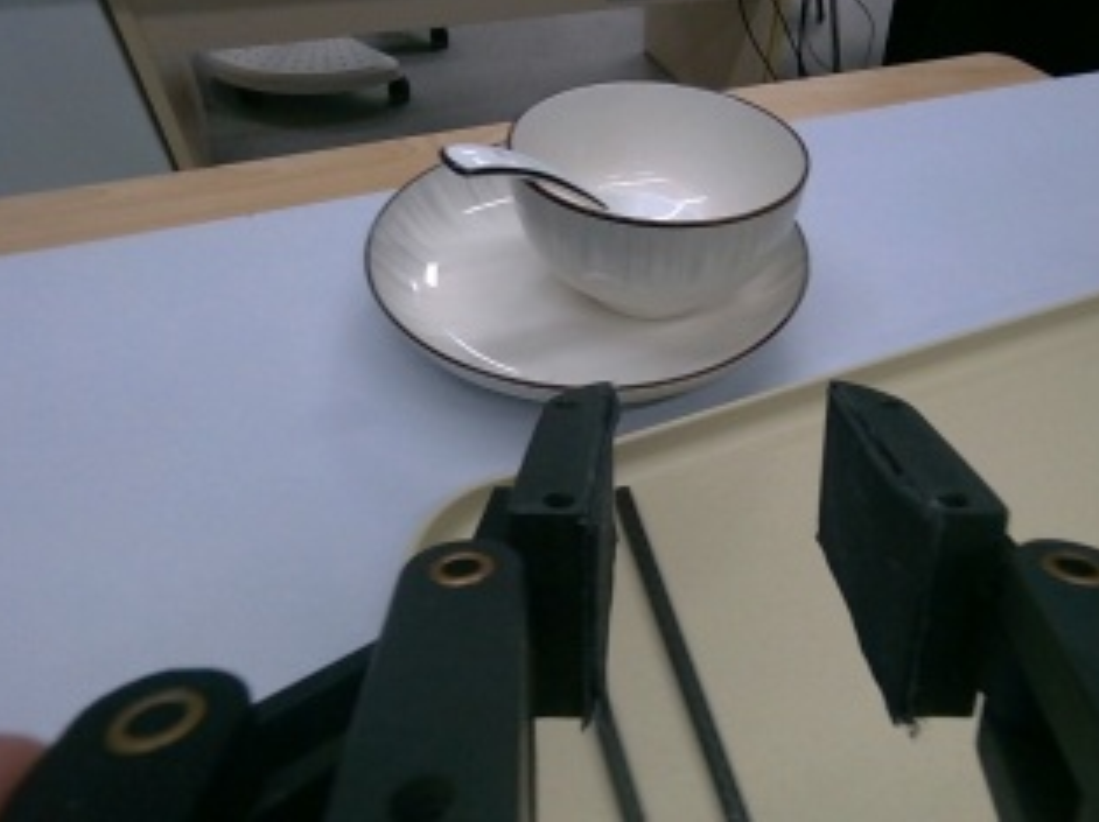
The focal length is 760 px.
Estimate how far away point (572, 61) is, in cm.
197.1
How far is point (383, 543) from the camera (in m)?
0.241
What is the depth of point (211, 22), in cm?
116.0
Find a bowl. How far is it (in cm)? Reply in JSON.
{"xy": [694, 162], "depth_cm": 33.0}
